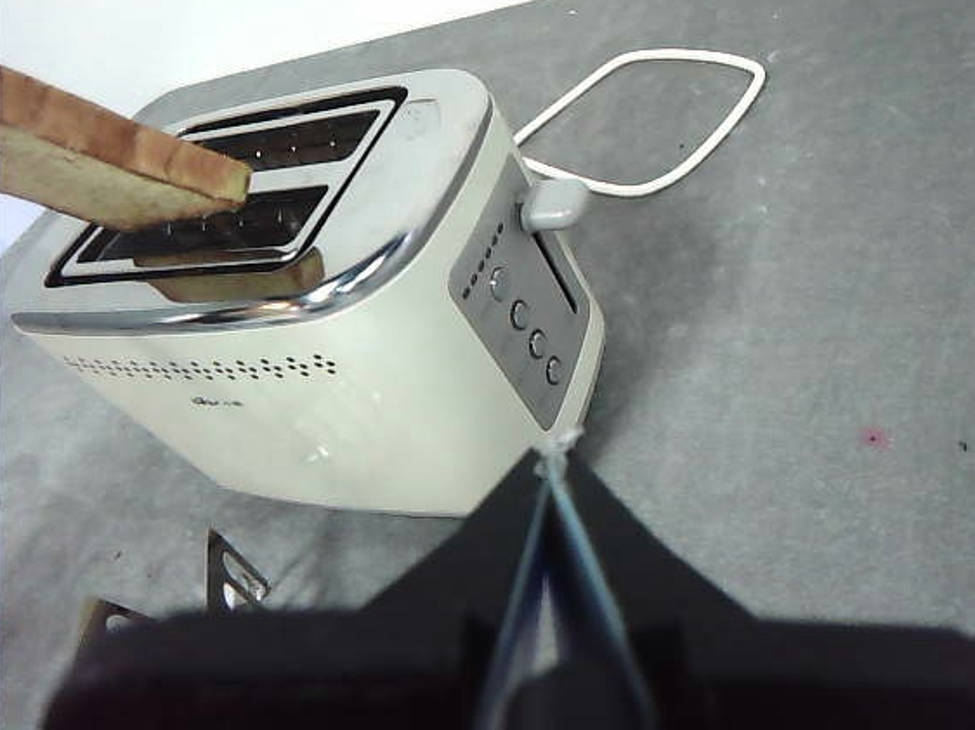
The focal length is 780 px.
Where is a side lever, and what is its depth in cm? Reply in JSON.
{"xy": [554, 205], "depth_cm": 34.0}
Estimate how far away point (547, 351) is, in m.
0.37
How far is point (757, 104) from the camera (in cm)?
56.2
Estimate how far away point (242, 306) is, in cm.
29.3
